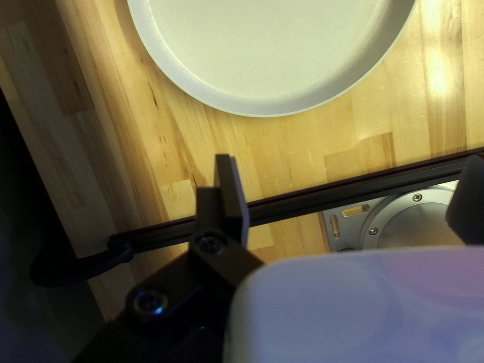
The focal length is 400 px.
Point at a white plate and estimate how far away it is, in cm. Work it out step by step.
Location: (266, 33)
Edge pixels: (141, 39), (395, 39)
Apparent span = 395 − 141 = 254 px
Actual span ≈ 22.5 cm
Distance from the camera = focal length × actual span / apparent span = 400 × 22.5 / 254 = 35.4 cm
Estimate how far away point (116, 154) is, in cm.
41.3
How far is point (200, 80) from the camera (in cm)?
37.7
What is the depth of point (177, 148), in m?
0.408
